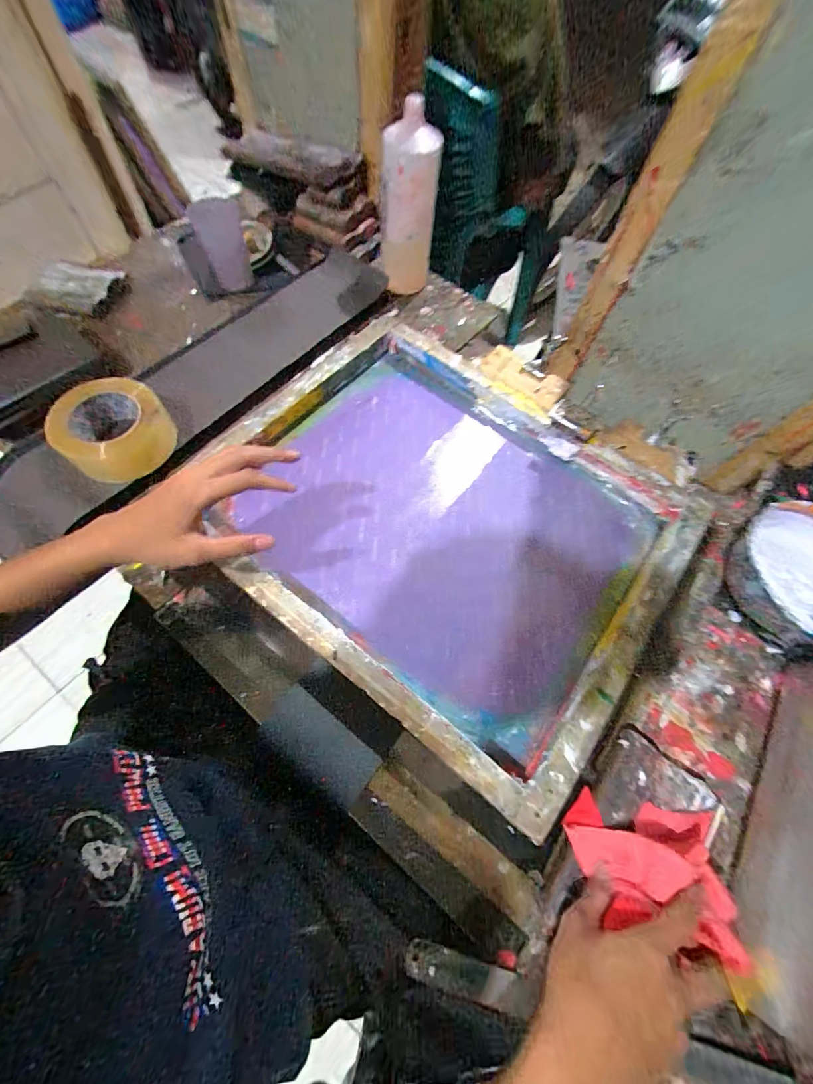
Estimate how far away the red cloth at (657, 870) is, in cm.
35.2
